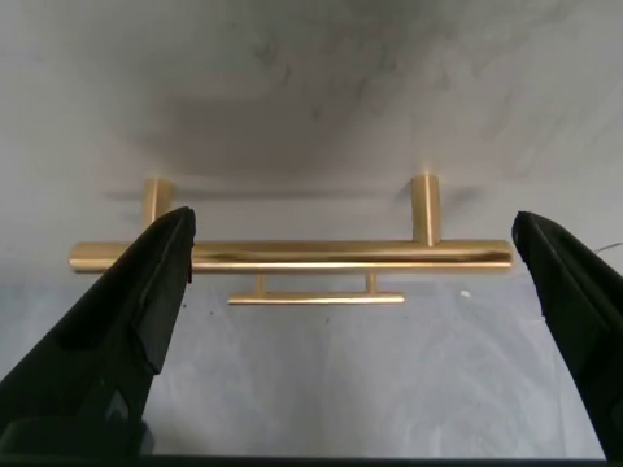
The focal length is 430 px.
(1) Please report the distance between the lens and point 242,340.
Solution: 56.2 cm
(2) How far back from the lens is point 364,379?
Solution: 54.8 cm
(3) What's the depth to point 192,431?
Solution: 53.8 cm
